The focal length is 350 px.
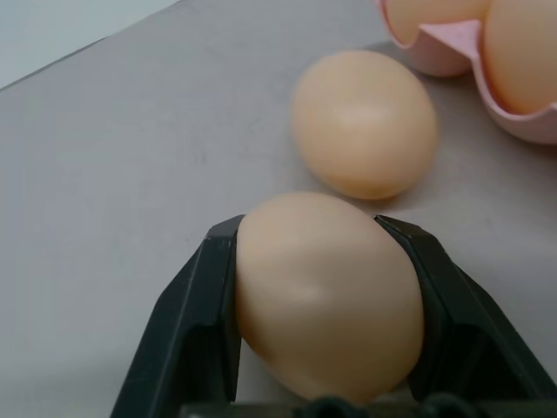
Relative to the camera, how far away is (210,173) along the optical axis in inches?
4.96

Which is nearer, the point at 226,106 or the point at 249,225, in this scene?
the point at 249,225

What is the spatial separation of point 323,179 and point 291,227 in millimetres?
31

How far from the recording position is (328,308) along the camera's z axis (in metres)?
0.063

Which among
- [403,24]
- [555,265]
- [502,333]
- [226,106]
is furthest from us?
[226,106]

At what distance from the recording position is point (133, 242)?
116mm

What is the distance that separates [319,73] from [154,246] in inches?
2.96

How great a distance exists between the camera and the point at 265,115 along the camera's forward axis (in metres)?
0.137

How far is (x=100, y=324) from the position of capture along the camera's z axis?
0.332 feet

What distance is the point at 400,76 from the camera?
3.71 inches

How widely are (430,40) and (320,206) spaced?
69 millimetres

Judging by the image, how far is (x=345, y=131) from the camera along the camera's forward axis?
8.9cm

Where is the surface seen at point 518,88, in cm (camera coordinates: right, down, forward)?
(6.3, -3.2, 8.9)

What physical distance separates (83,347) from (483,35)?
144mm

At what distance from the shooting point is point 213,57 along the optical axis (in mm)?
168

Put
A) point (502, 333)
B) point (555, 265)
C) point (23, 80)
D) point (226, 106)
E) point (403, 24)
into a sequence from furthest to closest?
point (23, 80)
point (226, 106)
point (403, 24)
point (555, 265)
point (502, 333)

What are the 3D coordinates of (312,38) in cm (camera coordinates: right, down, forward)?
(1.6, -8.1, 16.1)

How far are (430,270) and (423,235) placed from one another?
0.018 metres

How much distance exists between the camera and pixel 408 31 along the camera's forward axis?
0.367 ft

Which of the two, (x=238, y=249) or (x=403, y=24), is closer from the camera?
(x=238, y=249)

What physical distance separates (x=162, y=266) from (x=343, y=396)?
0.068m

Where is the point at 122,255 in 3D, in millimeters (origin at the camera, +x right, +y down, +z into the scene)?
(-52, 15, 113)

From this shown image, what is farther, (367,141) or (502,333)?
(367,141)
